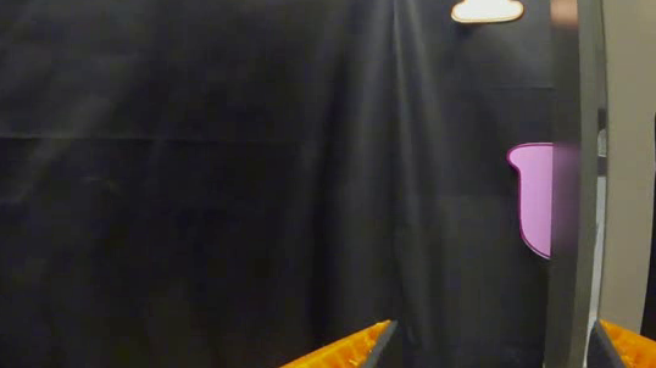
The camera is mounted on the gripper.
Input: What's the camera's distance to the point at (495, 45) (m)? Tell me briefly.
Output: About 0.77 meters from the camera.
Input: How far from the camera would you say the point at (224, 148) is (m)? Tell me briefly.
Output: 0.49 meters.
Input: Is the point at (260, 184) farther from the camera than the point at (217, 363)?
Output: yes
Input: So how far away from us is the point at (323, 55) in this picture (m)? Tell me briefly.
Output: Maybe 0.67 meters.
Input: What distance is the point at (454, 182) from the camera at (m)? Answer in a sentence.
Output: Its depth is about 0.86 meters.
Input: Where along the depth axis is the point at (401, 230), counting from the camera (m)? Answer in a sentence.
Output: It's about 0.92 meters away.
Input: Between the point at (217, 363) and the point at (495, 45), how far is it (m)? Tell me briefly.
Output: Around 0.88 meters, point to point.
